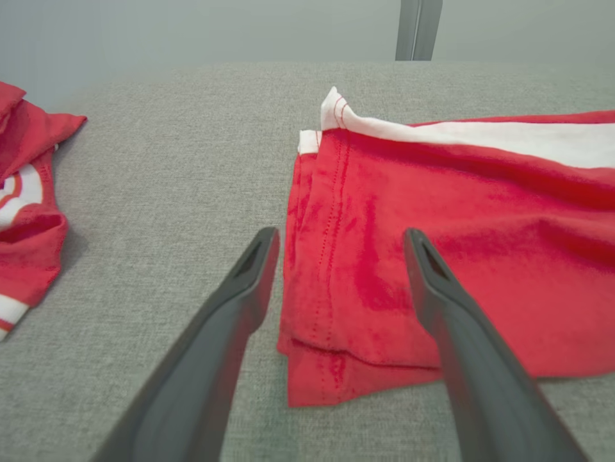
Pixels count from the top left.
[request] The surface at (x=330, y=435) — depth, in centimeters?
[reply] ~10.8 cm.
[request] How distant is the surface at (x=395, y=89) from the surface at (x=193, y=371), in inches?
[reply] ~10.2 in.
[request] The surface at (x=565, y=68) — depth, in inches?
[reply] ~10.9 in.
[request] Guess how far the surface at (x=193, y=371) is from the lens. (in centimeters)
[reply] ~6.3 cm.
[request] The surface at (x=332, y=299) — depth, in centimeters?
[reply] ~13.1 cm.
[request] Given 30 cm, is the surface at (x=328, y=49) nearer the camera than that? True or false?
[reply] False.
